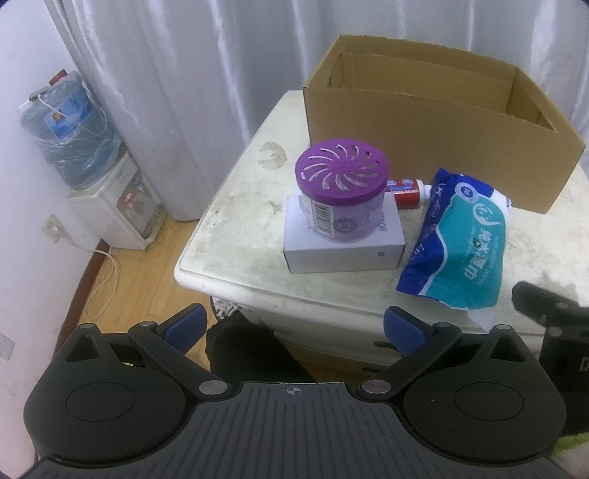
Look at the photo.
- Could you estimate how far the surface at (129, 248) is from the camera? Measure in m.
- About 1.001 metres from the camera.
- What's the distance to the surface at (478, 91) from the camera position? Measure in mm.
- The surface at (478, 91) sits about 304 millimetres away.
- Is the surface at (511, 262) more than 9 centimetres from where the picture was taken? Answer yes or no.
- Yes.
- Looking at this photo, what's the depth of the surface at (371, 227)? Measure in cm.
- About 20.1 centimetres from the camera.
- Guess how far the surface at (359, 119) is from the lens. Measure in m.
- 0.223 metres or so.
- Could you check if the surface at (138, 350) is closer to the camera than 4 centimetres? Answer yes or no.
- No.
